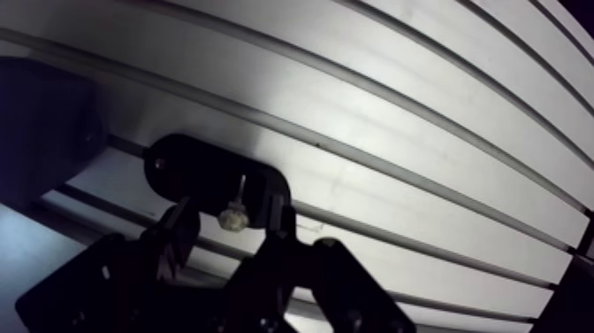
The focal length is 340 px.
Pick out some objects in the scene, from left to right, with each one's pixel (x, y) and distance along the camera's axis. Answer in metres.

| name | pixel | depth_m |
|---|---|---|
| black oval plate | [178, 166] | 0.215 |
| clear plastic knob | [234, 218] | 0.182 |

